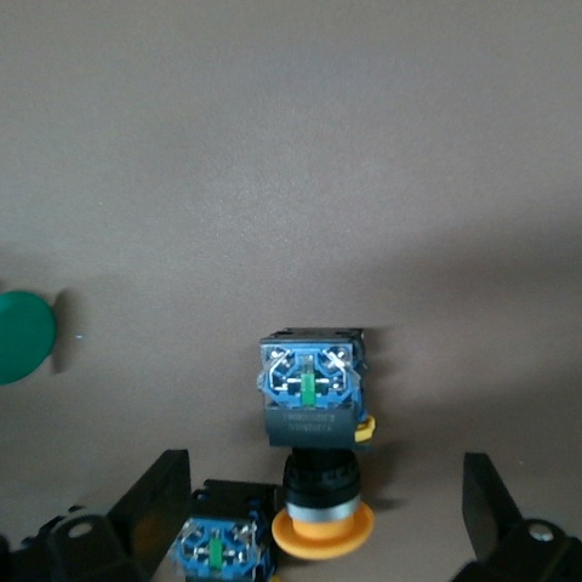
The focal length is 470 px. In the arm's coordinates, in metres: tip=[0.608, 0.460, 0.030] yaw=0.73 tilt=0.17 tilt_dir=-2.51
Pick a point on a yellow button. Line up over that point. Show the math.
Yellow button: at (317, 455)
Going straight down, the gripper lands at: (331, 462)
Offset right in the image ~ -0.005 m
Offset up in the image ~ 0.002 m
Image right, in the arm's axes = (cos(yaw), sin(yaw)) = (cos(0.73), sin(0.73)) = (0.745, 0.667)
Image up, in the arm's axes = (-sin(yaw), cos(yaw)) = (-0.667, 0.745)
Move = offset right * image right + offset up * image up = -0.005 * (0.745, 0.667) + 0.002 * (-0.667, 0.745) = (-0.005, -0.002) m
New position = tip + move = (0.608, 0.460) + (-0.005, -0.002) = (0.603, 0.458) m
Length of the move = sqrt((-0.005)**2 + (-0.002)**2) = 0.005 m
Lined up already (within 0.02 m)? 0.005 < 0.02, so yes
